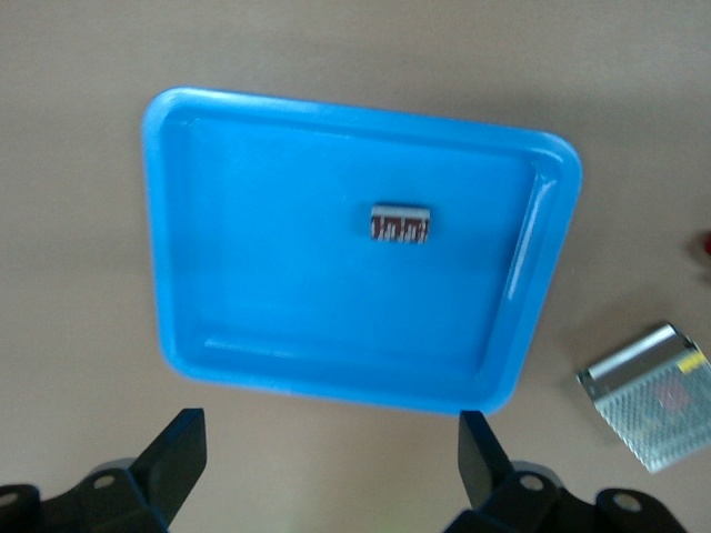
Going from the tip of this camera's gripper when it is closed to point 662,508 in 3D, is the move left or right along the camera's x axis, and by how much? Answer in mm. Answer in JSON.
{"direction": "right", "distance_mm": 78}

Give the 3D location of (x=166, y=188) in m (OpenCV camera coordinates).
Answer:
(-0.155, -0.067, 0.344)

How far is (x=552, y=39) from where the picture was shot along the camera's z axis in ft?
1.026

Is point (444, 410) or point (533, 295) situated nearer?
point (533, 295)

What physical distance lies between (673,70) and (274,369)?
413 mm

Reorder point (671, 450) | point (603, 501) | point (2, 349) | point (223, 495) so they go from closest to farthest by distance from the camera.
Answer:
point (603, 501) → point (671, 450) → point (2, 349) → point (223, 495)

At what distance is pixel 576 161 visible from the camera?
0.315m

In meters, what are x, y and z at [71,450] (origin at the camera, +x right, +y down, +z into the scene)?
(-0.338, 0.211, 0.502)

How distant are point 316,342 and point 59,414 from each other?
0.315 meters

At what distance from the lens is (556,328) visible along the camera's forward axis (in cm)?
40.8

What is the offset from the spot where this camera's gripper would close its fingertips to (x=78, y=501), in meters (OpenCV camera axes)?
(-0.055, -0.009, -0.065)

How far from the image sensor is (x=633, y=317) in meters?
0.399

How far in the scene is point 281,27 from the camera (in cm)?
31.9

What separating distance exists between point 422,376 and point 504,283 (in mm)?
123

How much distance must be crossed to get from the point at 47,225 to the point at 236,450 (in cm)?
30.3

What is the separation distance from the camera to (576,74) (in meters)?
0.321

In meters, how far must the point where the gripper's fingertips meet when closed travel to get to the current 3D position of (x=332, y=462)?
0.362

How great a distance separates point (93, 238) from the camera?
395 millimetres

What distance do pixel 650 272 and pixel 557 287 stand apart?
0.266 ft

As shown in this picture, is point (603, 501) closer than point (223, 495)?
Yes

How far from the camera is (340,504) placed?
51.6cm

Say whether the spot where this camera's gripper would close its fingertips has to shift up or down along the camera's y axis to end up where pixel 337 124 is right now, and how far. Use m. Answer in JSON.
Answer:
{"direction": "up", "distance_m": 0.170}

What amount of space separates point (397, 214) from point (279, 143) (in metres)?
0.112

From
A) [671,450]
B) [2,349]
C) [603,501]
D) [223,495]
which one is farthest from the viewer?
[223,495]

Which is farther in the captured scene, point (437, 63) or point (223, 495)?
point (223, 495)

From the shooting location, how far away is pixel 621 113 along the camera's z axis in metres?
0.330

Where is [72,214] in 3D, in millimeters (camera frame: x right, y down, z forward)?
(-259, -51, 386)
